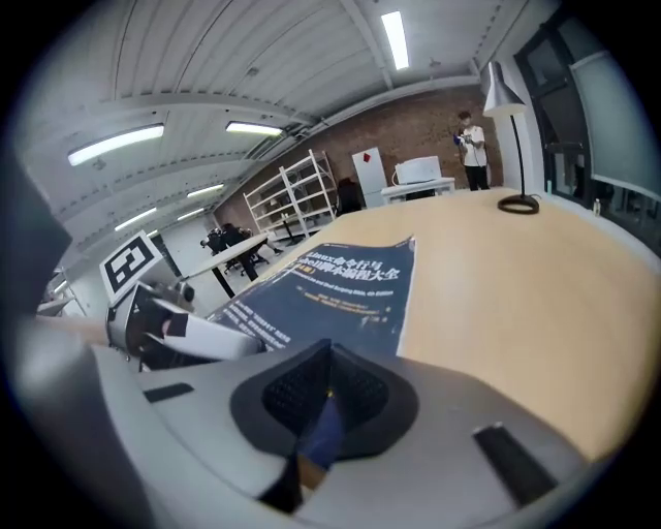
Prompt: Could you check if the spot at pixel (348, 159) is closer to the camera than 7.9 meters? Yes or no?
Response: yes

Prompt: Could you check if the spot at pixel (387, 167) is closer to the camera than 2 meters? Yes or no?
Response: no

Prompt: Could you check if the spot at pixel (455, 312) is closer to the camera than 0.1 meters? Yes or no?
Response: no

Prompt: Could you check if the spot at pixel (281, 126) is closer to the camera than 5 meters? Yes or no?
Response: yes

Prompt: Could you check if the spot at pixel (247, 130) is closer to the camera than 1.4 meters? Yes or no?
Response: no

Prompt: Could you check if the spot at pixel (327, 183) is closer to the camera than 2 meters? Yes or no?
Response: no

